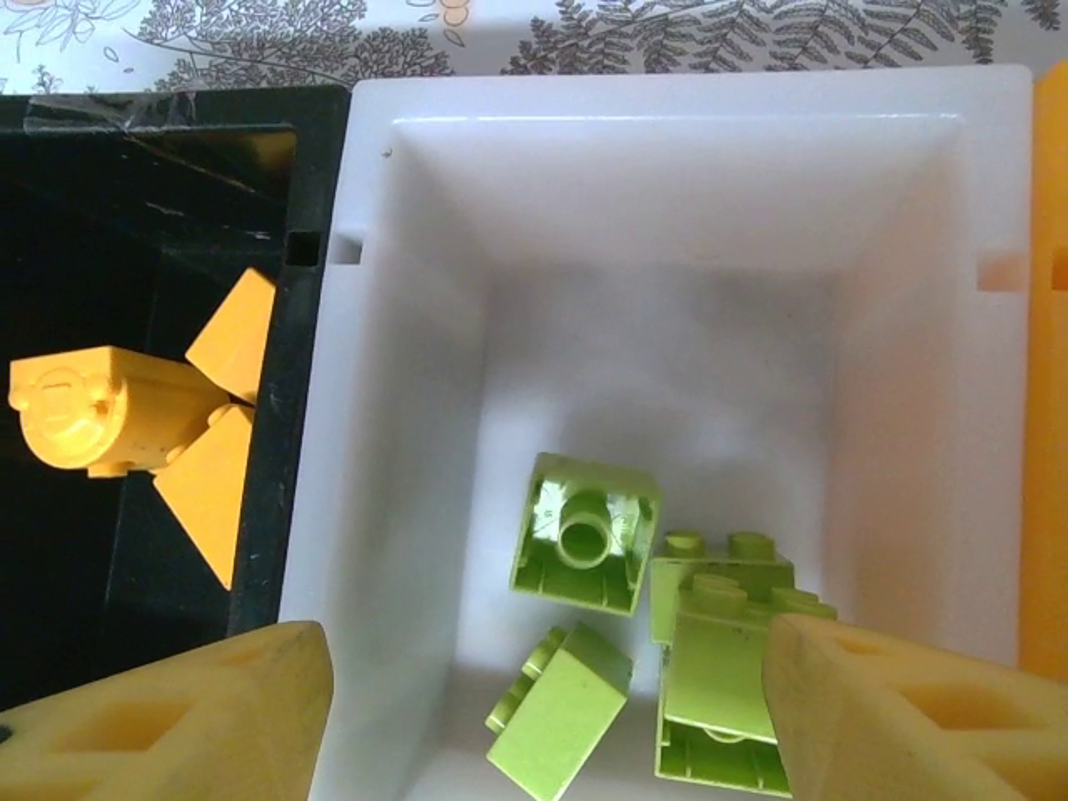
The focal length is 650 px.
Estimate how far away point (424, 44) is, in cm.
21.6
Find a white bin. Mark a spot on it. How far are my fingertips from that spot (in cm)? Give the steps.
Where the fingertips would meet: at (547, 648), depth ≈ 9.3 cm
White bin: at (668, 151), depth ≈ 12.2 cm
Forward = object depth − fingertip depth = 12.2 − 9.3 = 2.9 cm
Right of the fingertips ≈ 2.3 cm
Down from the fingertips ≈ -8.2 cm
Total distance = √(forward² + right² + down²) = √(2.9² + 2.3² + (-8.2)²) = 9.0 cm
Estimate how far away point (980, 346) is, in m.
0.101
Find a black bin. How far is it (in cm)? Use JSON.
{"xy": [151, 219], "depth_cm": 18.8}
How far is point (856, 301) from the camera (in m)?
0.159
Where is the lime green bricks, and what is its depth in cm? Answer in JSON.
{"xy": [584, 531], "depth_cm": 15.2}
